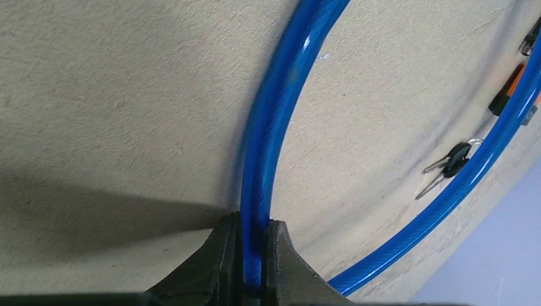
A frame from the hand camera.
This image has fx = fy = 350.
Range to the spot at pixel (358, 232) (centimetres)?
Roughly 25.7 cm.
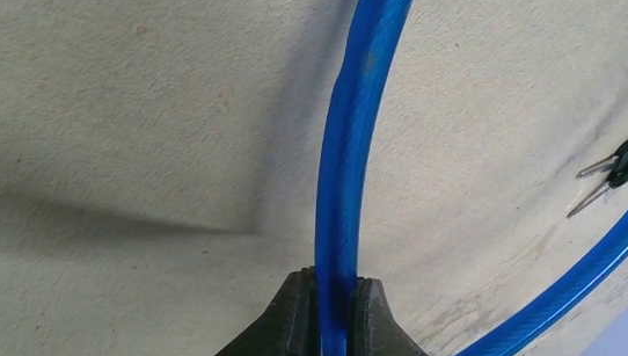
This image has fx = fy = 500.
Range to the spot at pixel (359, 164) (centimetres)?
Roughly 12.5 cm.
